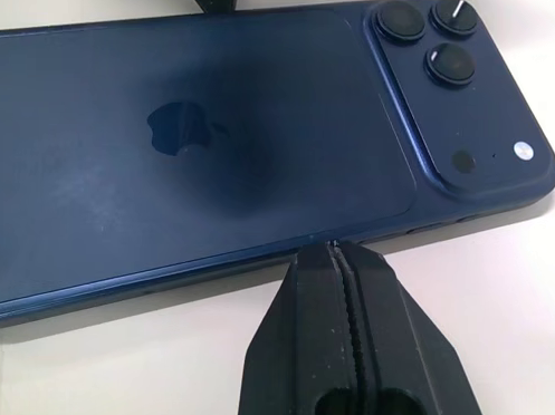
Of the pair the spot at 453,359 and the spot at 39,320, the one farther out is the spot at 39,320.
